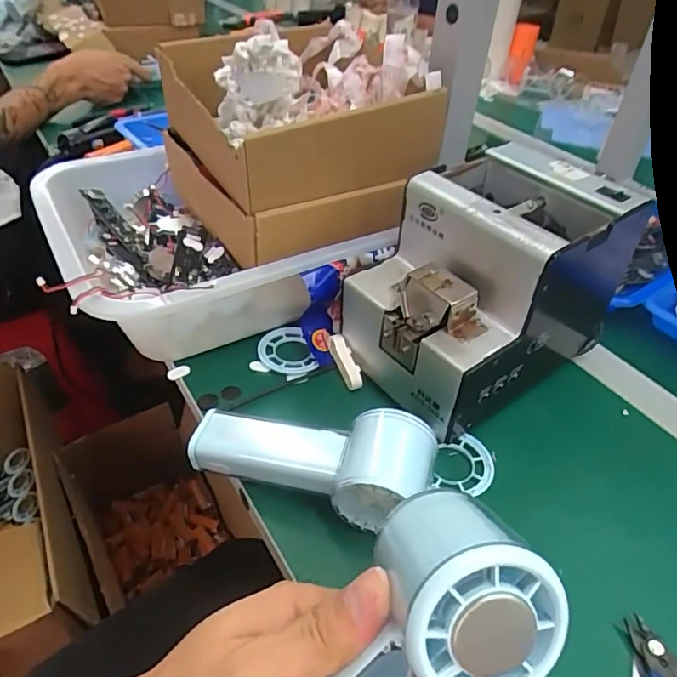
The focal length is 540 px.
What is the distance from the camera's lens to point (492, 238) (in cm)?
35.1

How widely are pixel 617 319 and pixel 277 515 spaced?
0.390 metres

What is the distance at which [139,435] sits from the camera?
1.028 meters

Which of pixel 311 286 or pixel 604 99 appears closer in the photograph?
pixel 311 286

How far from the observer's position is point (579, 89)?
1.019m

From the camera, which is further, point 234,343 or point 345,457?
point 234,343

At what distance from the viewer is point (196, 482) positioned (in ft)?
3.710

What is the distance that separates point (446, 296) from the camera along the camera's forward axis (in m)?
0.353

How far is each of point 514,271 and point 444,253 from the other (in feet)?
0.195

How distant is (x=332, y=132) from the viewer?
1.303 ft

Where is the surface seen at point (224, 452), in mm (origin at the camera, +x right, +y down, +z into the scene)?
(-75, 74, 349)

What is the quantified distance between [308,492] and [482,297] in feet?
0.589

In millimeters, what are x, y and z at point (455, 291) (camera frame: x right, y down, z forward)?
(78, -32, 357)

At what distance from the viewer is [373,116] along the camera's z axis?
410 millimetres

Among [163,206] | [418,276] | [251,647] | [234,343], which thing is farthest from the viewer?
[163,206]

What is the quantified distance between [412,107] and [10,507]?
3.373ft

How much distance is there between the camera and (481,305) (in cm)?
37.8

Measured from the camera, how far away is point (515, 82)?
3.529 feet

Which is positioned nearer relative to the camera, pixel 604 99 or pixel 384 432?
pixel 384 432

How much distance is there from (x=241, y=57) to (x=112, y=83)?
57.3 cm

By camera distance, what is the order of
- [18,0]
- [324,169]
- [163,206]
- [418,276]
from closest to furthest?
1. [418,276]
2. [324,169]
3. [163,206]
4. [18,0]

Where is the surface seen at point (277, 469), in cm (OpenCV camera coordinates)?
(-3.8, 8.2, 33.7)

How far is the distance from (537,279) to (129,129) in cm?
54.7
